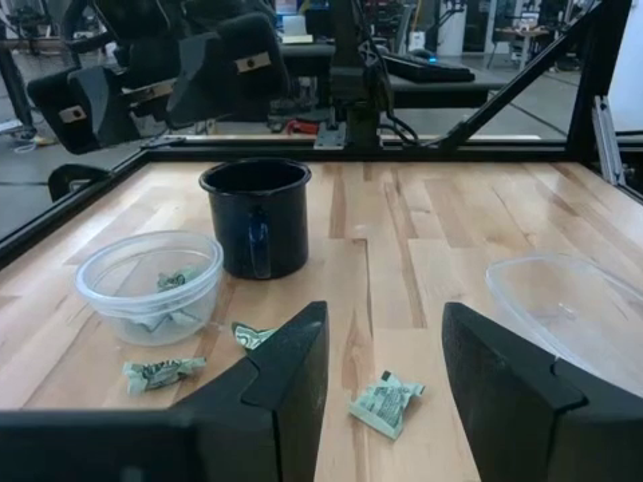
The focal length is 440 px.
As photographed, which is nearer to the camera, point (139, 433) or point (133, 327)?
point (139, 433)

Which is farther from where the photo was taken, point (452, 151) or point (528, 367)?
point (452, 151)

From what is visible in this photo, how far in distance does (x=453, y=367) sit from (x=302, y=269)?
1.145 ft

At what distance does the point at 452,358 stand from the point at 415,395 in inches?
8.01

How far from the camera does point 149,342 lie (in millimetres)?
345

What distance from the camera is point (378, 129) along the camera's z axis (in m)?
0.732

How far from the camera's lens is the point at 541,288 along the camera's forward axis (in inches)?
15.36

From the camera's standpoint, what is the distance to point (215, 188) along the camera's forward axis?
15.61 inches

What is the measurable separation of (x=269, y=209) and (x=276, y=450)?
13.45 inches

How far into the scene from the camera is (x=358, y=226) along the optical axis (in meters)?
0.514

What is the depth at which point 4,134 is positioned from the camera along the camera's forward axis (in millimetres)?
3566

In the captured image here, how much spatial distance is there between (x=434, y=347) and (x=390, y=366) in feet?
0.137

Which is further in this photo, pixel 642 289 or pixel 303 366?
pixel 642 289

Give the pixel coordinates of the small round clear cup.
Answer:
(152, 280)

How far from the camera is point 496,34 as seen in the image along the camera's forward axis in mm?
3661

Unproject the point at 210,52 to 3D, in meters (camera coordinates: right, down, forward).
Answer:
(-0.073, -0.124, 0.292)

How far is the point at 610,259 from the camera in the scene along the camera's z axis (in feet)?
1.429

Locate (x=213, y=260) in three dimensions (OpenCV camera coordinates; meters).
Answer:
(-0.093, 0.017, 0.384)
